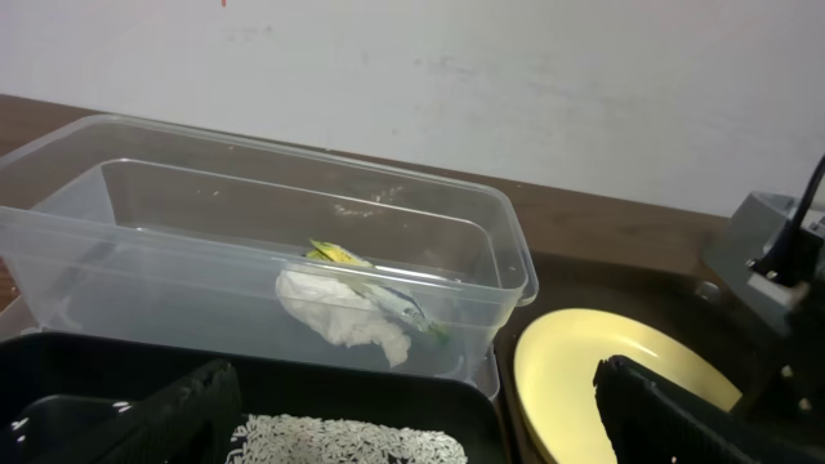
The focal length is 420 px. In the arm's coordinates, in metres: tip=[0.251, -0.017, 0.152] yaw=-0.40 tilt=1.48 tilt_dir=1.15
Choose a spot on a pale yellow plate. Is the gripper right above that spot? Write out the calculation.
Pale yellow plate: pixel (574, 337)
Spot straight below the gripper: below the image
Error right in the image: about 0.173 m
Error up in the image: about 0.195 m
Image right, in the arm's axes = (cos(yaw), sin(yaw)) = (cos(-0.40), sin(-0.40)) = (0.921, -0.389)
Image up, in the arm's axes = (-sin(yaw), cos(yaw)) = (0.389, 0.921)
Move = error right * image right + error up * image up = 0.173 * (0.921, -0.389) + 0.195 * (0.389, 0.921) = (0.235, 0.112) m
Goal = tip + move = (0.251, -0.017) + (0.235, 0.112) = (0.486, 0.095) m
Length of the move = sqrt(0.235^2 + 0.112^2) = 0.260 m
Lined up (within 0.02 m)? 0.260 >= 0.02, so no
